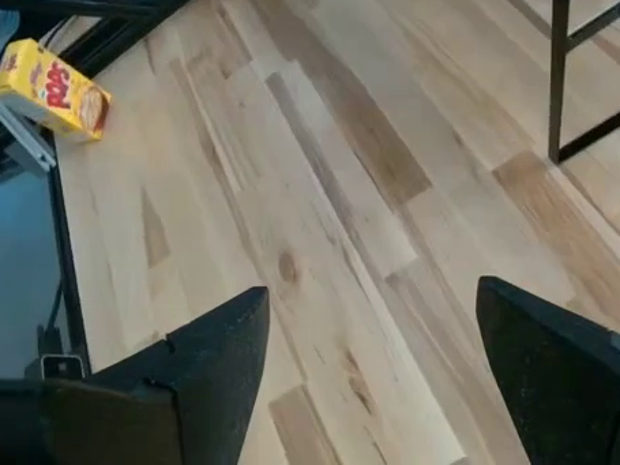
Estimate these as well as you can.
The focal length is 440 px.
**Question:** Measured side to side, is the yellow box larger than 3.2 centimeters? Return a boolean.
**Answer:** true

